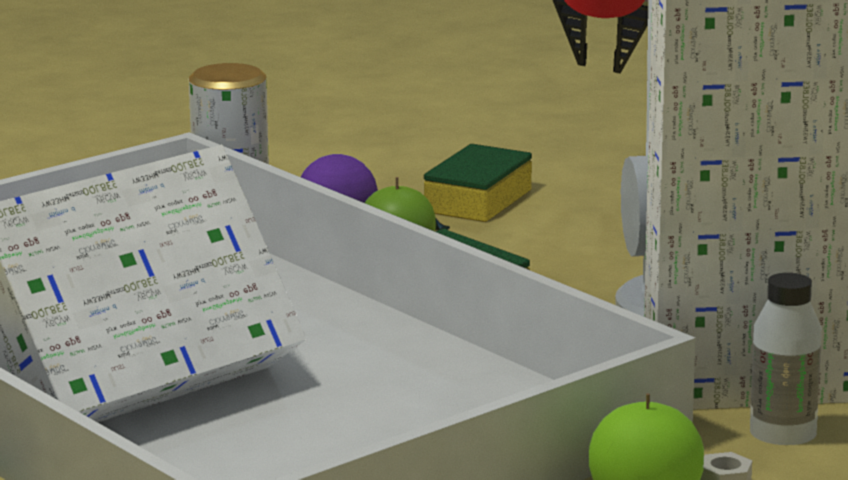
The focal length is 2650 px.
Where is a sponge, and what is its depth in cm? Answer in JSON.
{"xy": [478, 182], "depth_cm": 224.4}
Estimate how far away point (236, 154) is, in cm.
219.4
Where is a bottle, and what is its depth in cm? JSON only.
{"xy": [786, 363], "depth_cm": 181.0}
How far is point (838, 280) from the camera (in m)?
1.863
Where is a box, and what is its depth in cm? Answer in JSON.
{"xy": [139, 286], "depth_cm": 185.3}
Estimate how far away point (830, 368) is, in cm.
188.6
